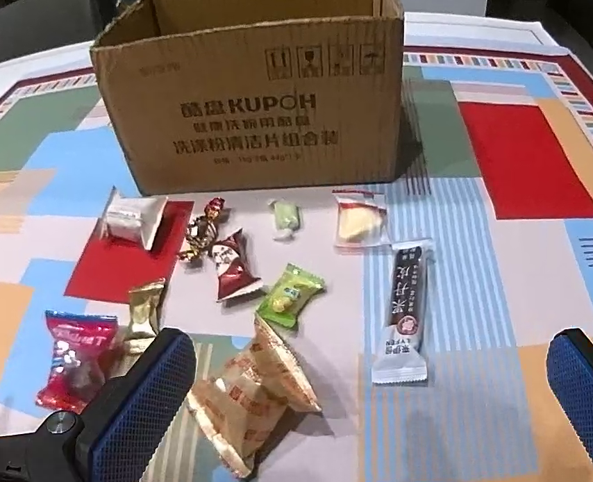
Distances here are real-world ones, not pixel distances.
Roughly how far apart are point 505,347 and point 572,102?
13.91 inches

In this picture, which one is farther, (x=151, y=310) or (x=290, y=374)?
(x=151, y=310)

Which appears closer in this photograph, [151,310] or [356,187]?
[151,310]

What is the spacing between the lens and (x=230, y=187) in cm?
36.2

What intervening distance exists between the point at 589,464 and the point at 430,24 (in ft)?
2.082

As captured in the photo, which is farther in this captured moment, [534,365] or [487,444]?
[534,365]

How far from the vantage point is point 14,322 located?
29.8 cm

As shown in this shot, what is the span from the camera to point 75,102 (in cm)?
54.0

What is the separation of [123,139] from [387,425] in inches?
11.21

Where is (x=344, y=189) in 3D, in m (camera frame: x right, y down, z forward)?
(0.040, -0.042, 0.351)

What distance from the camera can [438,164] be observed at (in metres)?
0.364

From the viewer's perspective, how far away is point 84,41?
803 mm

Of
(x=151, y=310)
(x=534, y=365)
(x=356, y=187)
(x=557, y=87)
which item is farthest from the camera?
(x=557, y=87)

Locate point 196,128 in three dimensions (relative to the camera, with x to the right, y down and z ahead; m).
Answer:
(-0.078, -0.084, 0.315)

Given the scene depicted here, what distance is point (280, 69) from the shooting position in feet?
0.898

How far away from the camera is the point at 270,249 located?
0.321 m

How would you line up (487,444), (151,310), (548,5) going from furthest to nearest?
(548,5), (151,310), (487,444)

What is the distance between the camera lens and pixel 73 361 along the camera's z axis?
242 millimetres

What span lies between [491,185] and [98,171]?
0.385 metres

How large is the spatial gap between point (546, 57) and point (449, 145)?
11.84 inches

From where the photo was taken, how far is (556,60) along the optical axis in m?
0.496

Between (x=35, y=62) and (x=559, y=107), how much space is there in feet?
3.055

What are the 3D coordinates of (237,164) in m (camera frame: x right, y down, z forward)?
(-0.049, -0.061, 0.343)
